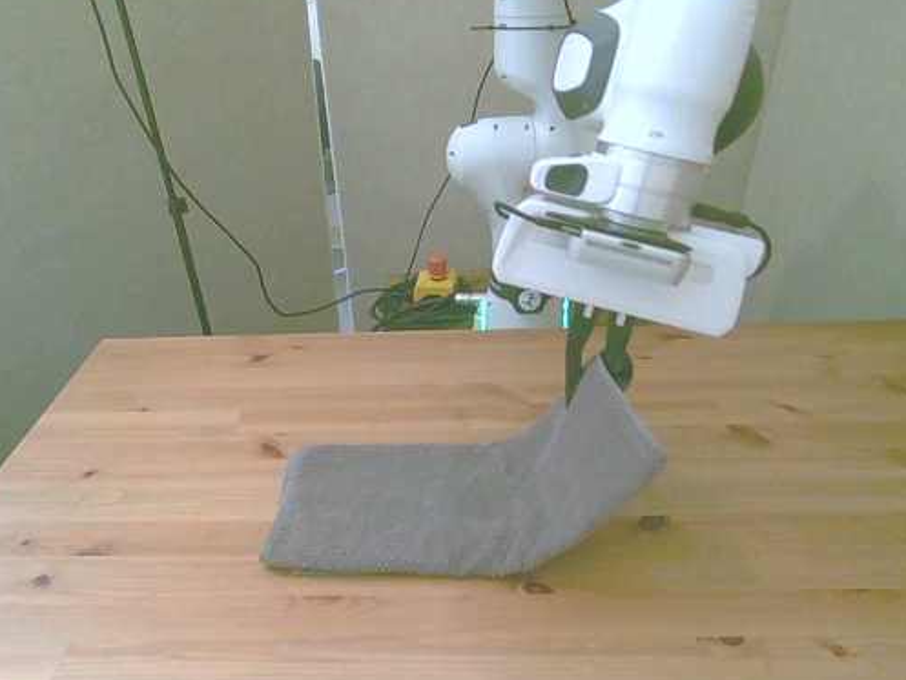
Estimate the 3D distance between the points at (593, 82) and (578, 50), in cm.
3.5
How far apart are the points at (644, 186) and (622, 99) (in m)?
0.066
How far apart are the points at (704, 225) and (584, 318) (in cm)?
11.6
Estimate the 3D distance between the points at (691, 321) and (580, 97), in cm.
19.8
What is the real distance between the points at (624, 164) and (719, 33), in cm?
10.0
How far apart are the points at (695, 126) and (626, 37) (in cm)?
8.5
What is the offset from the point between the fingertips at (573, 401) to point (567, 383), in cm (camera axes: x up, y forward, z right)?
1.6, -1.6, -0.8
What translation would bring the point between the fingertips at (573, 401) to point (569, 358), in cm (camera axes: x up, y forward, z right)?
3.8, -2.5, -0.8
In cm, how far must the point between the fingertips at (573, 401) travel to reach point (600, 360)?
5.0
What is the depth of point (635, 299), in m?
0.573
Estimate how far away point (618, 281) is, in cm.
57.2
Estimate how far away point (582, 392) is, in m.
0.619
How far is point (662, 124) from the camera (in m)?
0.505
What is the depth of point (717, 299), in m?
0.559
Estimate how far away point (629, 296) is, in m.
0.574
